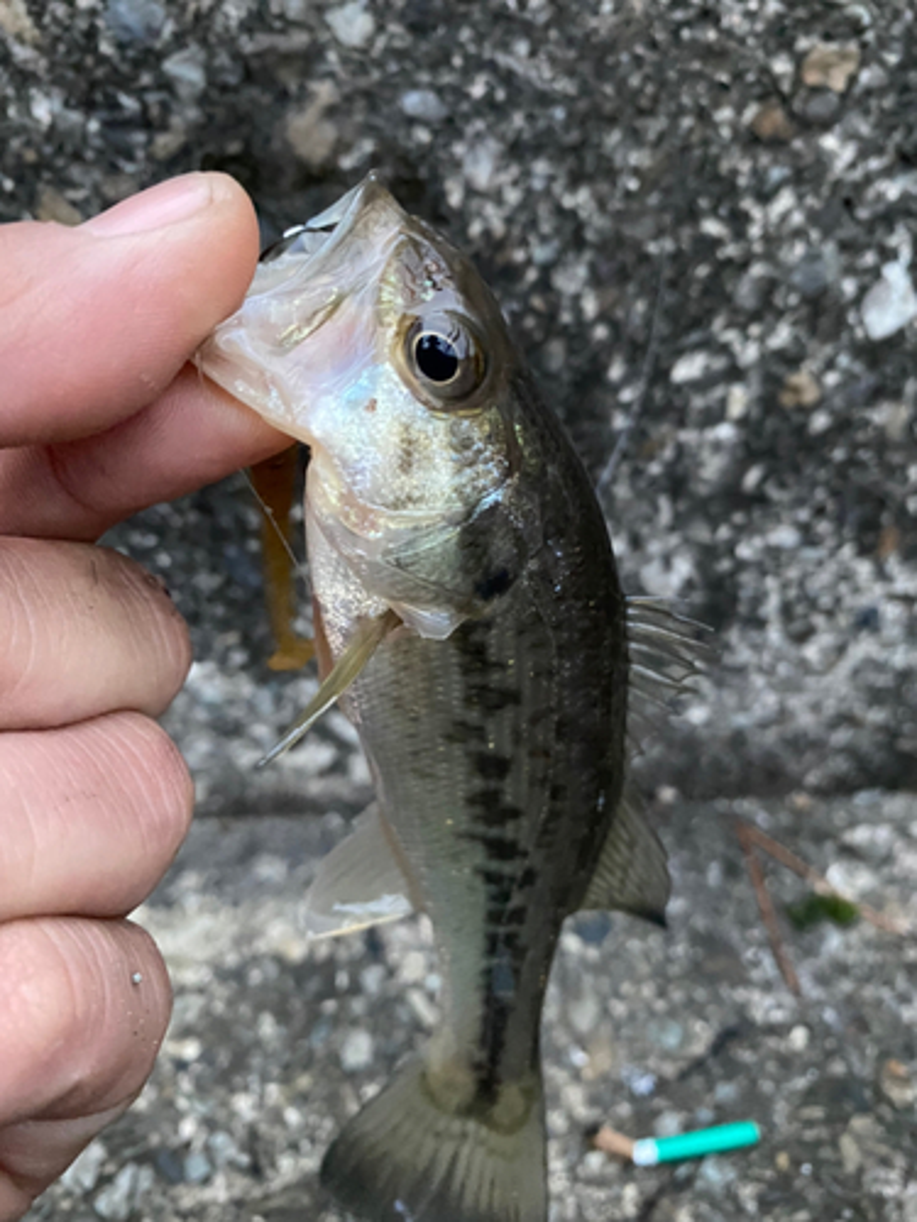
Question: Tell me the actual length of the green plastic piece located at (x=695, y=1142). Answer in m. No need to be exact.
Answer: 0.03 m, roughly.

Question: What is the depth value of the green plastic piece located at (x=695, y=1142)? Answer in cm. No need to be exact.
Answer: Roughly 27 cm from the viewpoint.

